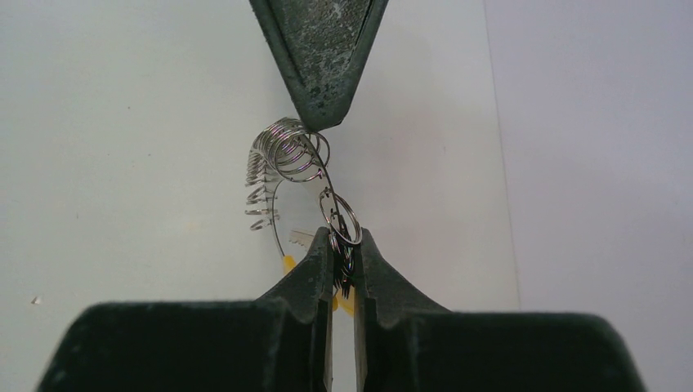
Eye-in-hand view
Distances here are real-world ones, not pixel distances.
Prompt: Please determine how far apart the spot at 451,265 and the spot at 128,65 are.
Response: around 17.0 inches

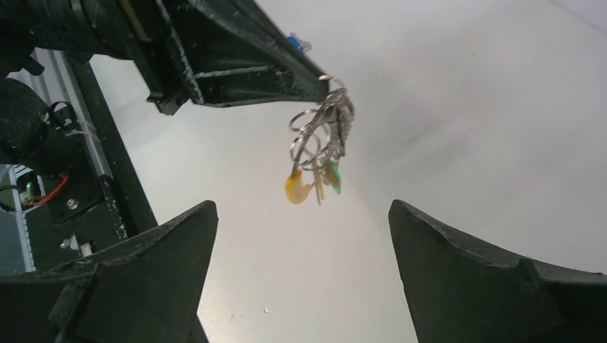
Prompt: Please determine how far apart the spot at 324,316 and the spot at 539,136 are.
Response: around 14.0 inches

